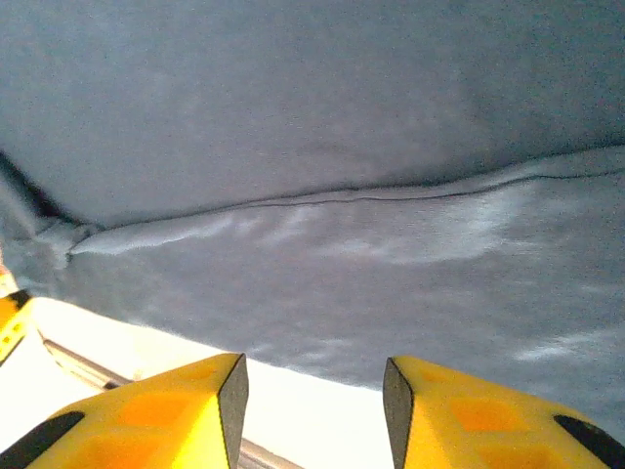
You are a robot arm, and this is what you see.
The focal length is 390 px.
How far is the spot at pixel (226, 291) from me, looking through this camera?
228 millimetres.
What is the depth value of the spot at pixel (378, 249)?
150 millimetres.
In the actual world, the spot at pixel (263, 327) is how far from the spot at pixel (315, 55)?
157 millimetres.
